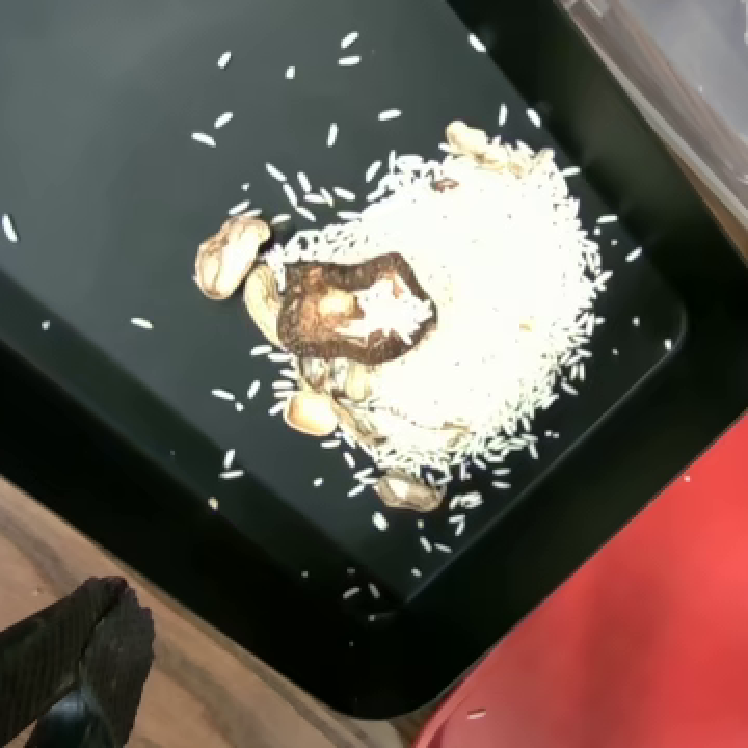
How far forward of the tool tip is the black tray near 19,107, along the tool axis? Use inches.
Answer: 5.0
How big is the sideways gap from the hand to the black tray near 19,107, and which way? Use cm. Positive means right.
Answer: -12.3
